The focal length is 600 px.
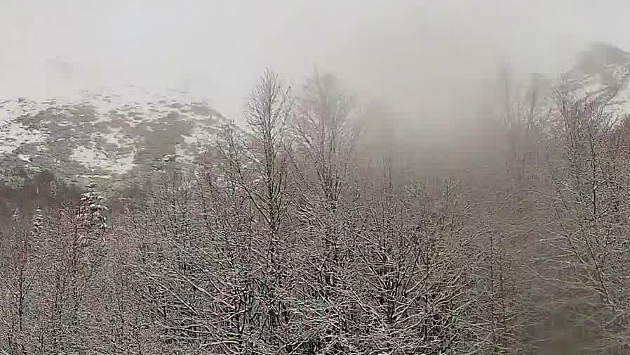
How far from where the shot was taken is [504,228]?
937 inches

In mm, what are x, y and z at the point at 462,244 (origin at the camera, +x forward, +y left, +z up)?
(20163, -5009, -2227)

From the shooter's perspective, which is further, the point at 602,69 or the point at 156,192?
the point at 602,69

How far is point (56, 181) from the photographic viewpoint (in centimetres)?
5940

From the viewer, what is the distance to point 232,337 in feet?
51.6

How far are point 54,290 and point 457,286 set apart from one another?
38.8 ft

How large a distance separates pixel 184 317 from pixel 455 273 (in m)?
7.98

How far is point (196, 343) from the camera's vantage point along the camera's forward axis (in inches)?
668

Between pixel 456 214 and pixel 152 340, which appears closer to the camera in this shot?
pixel 152 340

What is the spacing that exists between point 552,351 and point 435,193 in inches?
334

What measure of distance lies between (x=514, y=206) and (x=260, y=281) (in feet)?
42.6

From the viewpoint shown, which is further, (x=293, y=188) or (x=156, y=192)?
(x=156, y=192)

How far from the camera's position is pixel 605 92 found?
3942 centimetres

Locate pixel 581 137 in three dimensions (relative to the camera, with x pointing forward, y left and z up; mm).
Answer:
(22309, -10175, 1547)

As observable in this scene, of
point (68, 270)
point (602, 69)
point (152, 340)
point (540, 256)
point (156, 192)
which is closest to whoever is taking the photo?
point (152, 340)

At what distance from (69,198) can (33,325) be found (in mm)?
31626

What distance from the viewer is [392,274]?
15895 mm

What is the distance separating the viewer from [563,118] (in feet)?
85.7

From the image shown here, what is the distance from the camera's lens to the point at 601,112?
28.6 metres

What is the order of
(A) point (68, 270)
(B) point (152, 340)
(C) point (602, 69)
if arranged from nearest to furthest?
(B) point (152, 340) < (A) point (68, 270) < (C) point (602, 69)

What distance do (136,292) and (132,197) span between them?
3198cm

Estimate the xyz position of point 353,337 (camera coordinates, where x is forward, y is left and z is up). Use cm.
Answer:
(1441, -96, -373)

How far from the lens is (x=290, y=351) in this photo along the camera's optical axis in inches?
645
